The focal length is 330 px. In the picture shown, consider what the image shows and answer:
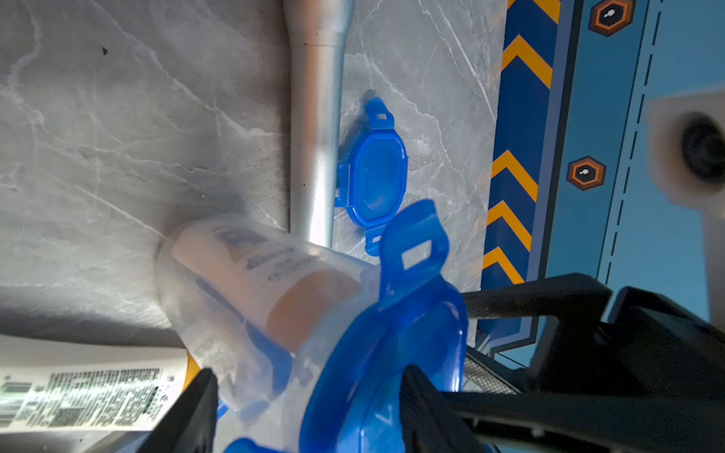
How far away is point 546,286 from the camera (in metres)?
0.157

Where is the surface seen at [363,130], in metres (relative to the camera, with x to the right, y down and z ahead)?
(0.000, -0.081, 0.291)

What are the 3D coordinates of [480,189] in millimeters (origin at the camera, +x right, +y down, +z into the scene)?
(174, -55, 531)

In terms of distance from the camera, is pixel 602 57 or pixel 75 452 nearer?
pixel 75 452

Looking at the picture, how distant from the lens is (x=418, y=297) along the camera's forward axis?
0.351ft

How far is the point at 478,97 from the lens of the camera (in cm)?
46.1

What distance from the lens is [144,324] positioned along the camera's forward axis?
0.178 metres

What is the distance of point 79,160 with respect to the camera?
136 mm

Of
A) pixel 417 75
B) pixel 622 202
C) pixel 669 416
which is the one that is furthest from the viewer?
pixel 622 202

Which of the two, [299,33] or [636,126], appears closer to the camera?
[299,33]

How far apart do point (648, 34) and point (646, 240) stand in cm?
25.5

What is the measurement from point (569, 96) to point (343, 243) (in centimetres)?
43.1

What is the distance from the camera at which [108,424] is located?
153mm

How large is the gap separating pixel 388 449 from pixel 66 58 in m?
0.193

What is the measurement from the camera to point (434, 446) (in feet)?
0.266

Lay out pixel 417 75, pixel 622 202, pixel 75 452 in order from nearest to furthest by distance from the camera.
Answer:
pixel 75 452
pixel 417 75
pixel 622 202

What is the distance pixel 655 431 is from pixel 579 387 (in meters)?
0.075

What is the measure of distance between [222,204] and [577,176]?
1.775 feet

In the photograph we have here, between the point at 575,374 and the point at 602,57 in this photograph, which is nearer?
the point at 575,374

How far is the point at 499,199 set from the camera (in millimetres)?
631

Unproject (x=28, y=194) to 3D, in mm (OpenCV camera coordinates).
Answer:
(-148, -13, 124)

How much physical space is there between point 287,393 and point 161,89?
0.154 m

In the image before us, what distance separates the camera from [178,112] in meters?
0.165
